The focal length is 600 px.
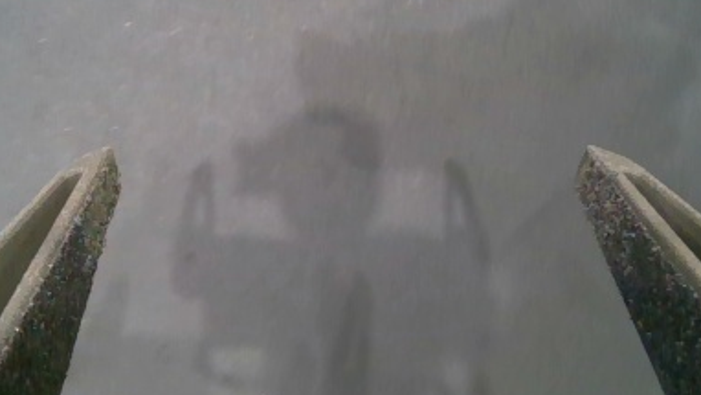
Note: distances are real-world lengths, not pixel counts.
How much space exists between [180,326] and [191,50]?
0.390ft

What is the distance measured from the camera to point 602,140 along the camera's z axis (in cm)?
25.5

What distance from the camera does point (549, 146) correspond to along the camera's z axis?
10.01 inches

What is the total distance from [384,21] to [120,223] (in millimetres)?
141

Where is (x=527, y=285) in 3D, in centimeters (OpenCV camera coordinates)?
(7.4, 3.7, 26.0)

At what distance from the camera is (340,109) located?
249mm

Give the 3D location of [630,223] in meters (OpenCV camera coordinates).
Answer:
(0.048, 0.004, 0.108)

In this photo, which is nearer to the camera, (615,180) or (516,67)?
(615,180)

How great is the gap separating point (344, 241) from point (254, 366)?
6.8cm

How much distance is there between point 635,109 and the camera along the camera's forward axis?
25.4cm

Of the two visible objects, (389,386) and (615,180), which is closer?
(615,180)

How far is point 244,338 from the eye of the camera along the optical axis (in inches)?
10.13

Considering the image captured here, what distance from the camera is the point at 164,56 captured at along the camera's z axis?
9.60 inches

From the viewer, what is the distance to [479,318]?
0.855ft

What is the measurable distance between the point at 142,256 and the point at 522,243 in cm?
16.2

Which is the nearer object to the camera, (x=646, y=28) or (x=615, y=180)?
(x=615, y=180)

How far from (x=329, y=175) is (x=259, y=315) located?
0.222 ft

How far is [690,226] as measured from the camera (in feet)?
0.341

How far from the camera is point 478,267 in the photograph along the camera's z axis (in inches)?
10.17

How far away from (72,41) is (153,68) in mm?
37

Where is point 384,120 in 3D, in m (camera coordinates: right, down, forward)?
(0.013, -0.032, 0.250)
